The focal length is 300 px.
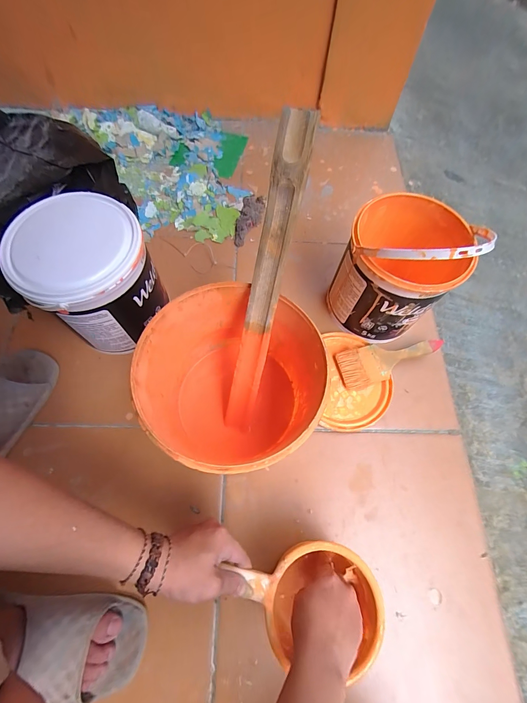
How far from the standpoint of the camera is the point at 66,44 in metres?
0.647

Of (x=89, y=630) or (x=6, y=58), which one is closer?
(x=89, y=630)

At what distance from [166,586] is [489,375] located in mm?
634

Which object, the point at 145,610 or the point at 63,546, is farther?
the point at 145,610

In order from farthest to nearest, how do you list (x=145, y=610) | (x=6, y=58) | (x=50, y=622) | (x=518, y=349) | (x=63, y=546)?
1. (x=6, y=58)
2. (x=518, y=349)
3. (x=145, y=610)
4. (x=50, y=622)
5. (x=63, y=546)

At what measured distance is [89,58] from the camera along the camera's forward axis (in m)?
0.644

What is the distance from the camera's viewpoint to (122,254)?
403mm

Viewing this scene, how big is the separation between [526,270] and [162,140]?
38.25 inches

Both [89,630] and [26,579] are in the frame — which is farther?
[26,579]

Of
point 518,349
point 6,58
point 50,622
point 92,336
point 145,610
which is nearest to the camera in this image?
point 50,622

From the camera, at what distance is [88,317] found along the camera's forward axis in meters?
0.426

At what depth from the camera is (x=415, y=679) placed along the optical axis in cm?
39.6

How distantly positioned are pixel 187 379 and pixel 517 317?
0.729m

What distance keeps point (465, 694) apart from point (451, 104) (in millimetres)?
1486

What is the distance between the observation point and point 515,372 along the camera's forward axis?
2.013 ft

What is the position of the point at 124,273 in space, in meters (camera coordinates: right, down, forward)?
(-0.180, -0.101, 0.394)

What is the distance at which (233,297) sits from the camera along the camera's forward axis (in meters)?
0.405

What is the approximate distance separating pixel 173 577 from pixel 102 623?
0.187m

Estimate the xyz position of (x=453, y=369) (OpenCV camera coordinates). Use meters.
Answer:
(0.357, 0.033, 0.572)

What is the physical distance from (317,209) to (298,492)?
0.608 m

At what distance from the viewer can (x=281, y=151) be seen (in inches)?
11.92

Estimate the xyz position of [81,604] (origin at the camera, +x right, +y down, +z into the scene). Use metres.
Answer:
(-0.229, 0.318, 0.382)

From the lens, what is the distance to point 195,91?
660 millimetres
